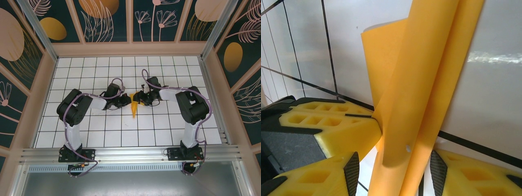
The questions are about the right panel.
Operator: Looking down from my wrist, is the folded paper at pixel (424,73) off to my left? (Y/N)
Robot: N
